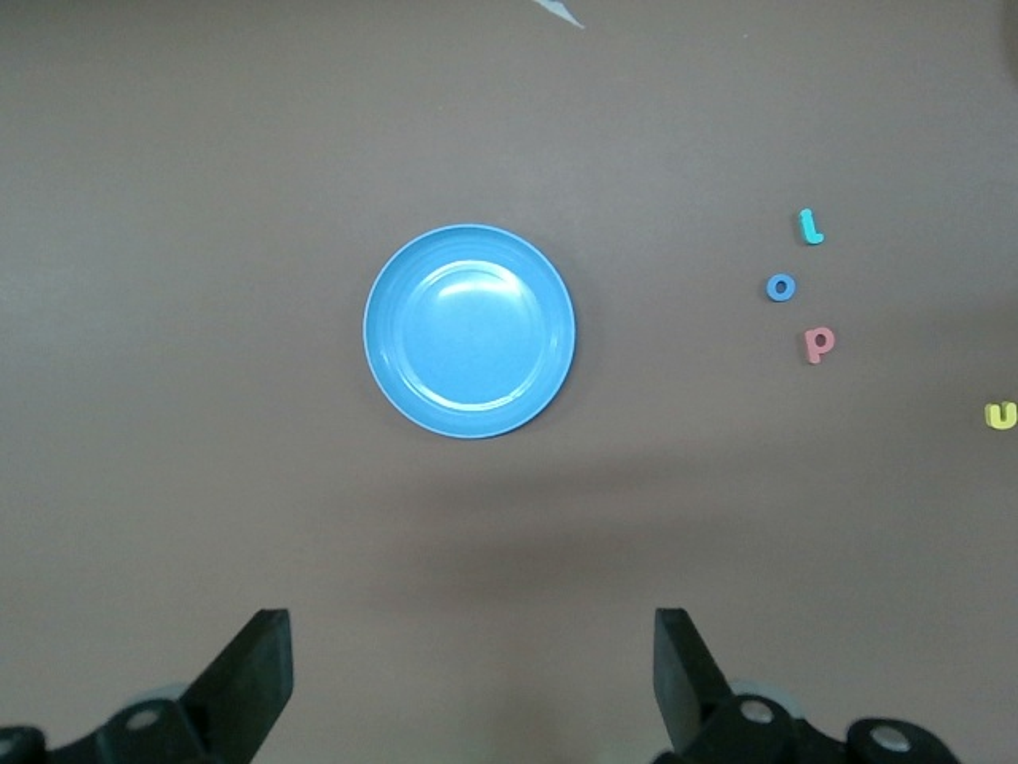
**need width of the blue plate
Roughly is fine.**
I'd say 8 in.

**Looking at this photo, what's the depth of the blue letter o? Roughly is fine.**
Depth: 22 in.

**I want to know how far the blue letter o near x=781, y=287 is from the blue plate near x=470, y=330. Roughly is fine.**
My estimate is 11 in.

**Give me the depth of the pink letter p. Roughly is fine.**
Approximately 22 in.

